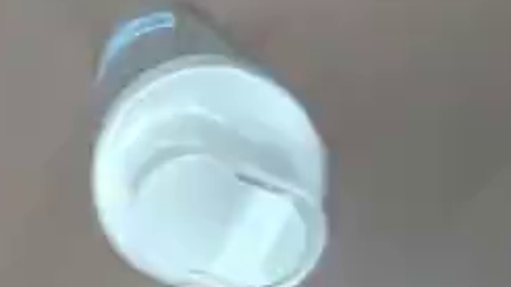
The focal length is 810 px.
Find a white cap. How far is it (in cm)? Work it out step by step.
Position in the image: (206, 175)
Opposite edges: (94, 177), (323, 177)
Apparent size = 323 − 94 = 229 px
Physical size ≈ 5.8 cm
Depth = focal length × physical size ÷ apparent size = 810 × 5.8 ÷ 229 = 20.5 cm
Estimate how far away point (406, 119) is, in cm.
43.9
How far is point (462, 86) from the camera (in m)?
0.437
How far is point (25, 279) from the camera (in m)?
0.446
